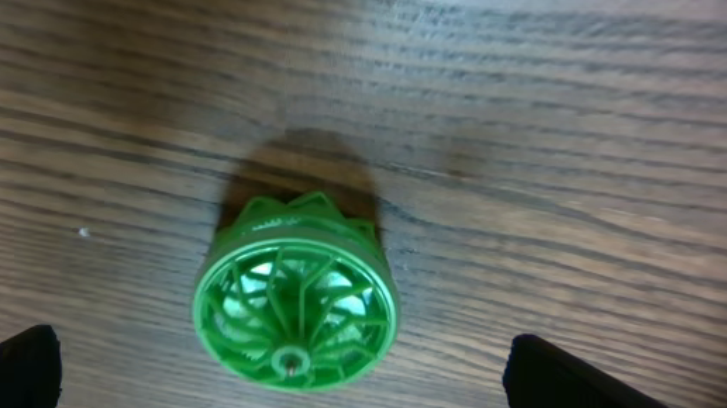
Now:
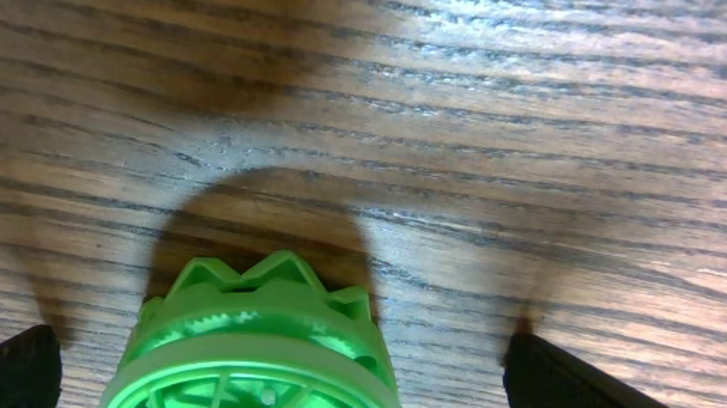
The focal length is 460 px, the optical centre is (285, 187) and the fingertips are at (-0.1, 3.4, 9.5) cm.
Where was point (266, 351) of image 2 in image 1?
[307, 233]
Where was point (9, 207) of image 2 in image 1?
[135, 157]
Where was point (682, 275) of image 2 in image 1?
[591, 212]
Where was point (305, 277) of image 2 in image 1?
[330, 208]
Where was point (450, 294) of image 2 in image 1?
[431, 227]
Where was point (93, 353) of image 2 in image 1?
[173, 276]
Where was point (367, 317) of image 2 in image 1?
[372, 238]
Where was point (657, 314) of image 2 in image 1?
[581, 245]
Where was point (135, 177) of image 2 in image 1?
[220, 135]
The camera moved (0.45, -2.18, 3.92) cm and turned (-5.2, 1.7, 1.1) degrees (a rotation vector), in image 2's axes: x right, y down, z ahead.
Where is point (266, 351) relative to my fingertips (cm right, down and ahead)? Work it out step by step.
Same point in image 1: (307, 233)
Lens distortion: small
With the camera's turn undone = (307, 233) rotated by (5.2, -1.7, -1.1) degrees = (294, 191)
Shift in y = 191 - 351 = -160 px
Pixels from centre = 191 - 187 = 4 px
Depth = (focal length * move down - pixels from centre * move ahead) / shift = (460 * (-2.18) - 4 * 3.92) / (-160) = (-1002.8 - 15.68) / (-160) = -1018.48 / (-160) = 6.4 cm
Right of the camera = (x - centre x) * depth / focal length = (266 - 285) * 6.4 / 460 = -0.3 cm
Down from the camera = (y - centre y) * depth / focal length = (351 - 187) * 6.4 / 460 = 2.3 cm
From the fingertips = (right, down, depth) - fingertips = (-0.3, 2.3, 6.4) - (-0.1, 3.4, 9.5) = (-0.2, -1.1, -3.1) cm
Between the fingers? no
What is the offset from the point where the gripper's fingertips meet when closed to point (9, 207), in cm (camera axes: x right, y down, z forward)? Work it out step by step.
Same point in image 1: (135, 157)
Lens distortion: small
With the camera's turn undone = (135, 157) rotated by (5.2, -1.7, -1.1) degrees = (117, 117)
Shift in x = 117 - 9 = 108 px
Pixels from centre = 117 - 285 = -168 px
Depth = (focal length * move right - pixels from centre * move ahead) / shift = (460 * 0.45 - (-168) * 3.92) / 108 = (207 - (-658.56)) / 108 = 865.56 / 108 = 8.0 cm
Right of the camera = (x - centre x) * depth / focal length = (9 - 285) * 8.0 / 460 = -4.8 cm
Down from the camera = (y - centre y) * depth / focal length = (207 - 187) * 8.0 / 460 = 0.3 cm
From the fingertips = (right, down, depth) - fingertips = (-4.8, 0.3, 8.0) - (-0.1, 3.4, 9.5) = (-4.7, -3.1, -1.5) cm
Between the fingers? no
